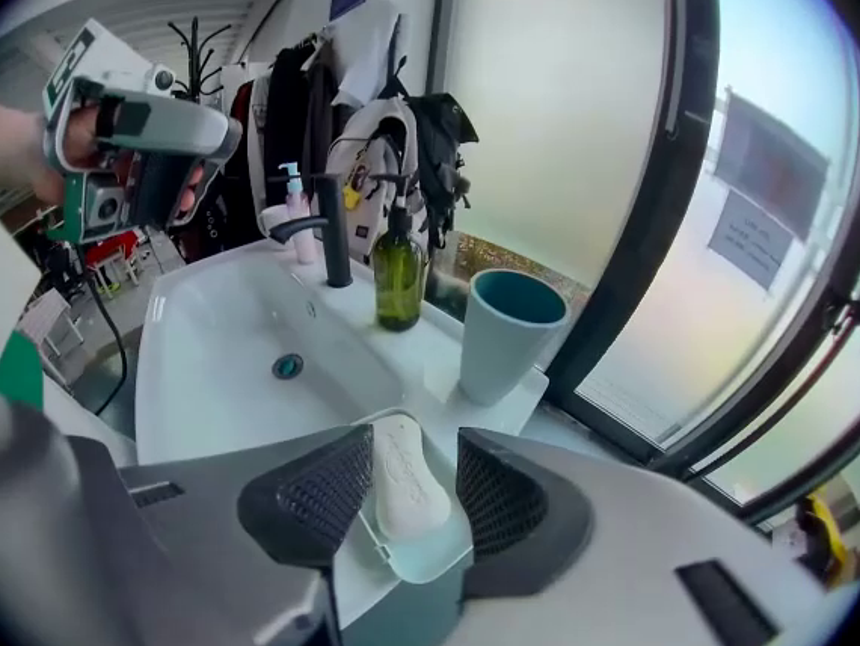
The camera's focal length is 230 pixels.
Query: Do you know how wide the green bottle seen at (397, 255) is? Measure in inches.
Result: 2.3 in.
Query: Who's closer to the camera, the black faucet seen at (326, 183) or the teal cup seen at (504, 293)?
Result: The teal cup.
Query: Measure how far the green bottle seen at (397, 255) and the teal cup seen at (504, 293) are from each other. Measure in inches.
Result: 4.8 in.
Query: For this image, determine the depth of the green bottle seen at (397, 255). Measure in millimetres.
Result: 245 mm.
